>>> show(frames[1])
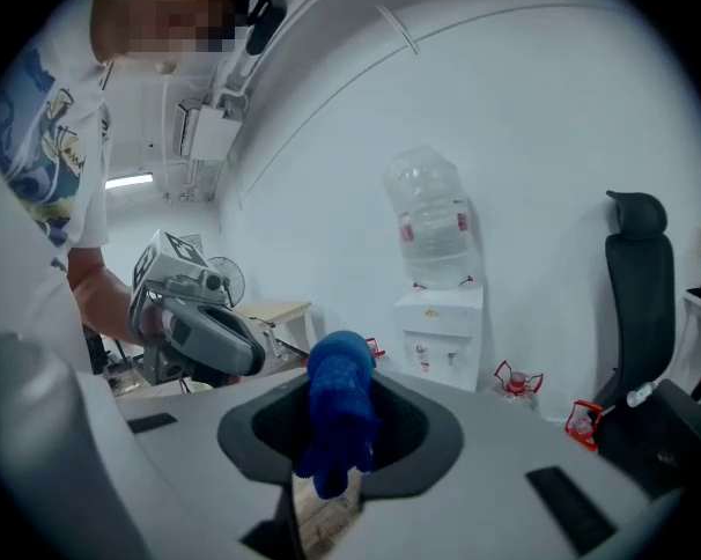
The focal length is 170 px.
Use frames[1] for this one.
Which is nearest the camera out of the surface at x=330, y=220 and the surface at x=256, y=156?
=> The surface at x=330, y=220
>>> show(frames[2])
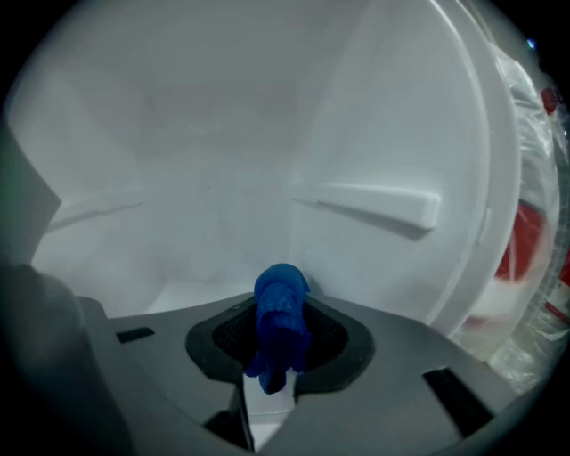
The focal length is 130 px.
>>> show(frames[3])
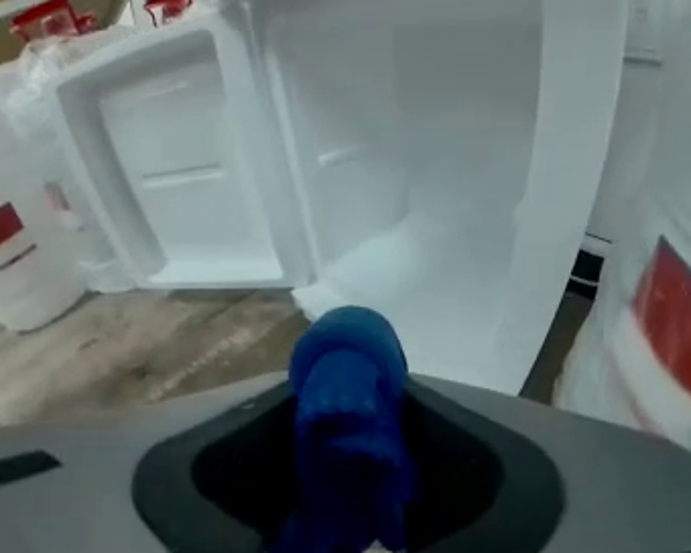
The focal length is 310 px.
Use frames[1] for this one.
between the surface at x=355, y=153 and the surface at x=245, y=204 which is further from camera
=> The surface at x=245, y=204
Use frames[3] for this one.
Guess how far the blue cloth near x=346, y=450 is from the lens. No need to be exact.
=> Approx. 80 millimetres
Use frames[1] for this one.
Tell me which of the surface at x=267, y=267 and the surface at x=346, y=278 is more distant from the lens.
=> The surface at x=267, y=267
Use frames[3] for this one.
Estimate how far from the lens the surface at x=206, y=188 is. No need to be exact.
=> Approx. 372 millimetres
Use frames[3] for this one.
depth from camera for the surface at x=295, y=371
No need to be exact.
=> Approx. 103 millimetres
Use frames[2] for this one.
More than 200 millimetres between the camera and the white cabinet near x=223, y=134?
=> Nope
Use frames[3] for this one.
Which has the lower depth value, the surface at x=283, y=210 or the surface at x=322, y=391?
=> The surface at x=322, y=391
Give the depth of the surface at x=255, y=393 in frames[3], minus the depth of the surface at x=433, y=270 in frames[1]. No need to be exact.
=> -495 millimetres
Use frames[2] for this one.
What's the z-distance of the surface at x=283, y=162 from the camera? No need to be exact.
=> Approx. 144 millimetres
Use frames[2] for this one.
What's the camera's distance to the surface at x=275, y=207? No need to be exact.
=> Approx. 154 millimetres
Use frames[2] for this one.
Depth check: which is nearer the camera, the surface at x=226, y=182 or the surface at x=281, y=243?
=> The surface at x=226, y=182
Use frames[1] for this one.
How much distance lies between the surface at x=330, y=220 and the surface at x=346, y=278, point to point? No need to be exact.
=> Approx. 409 millimetres
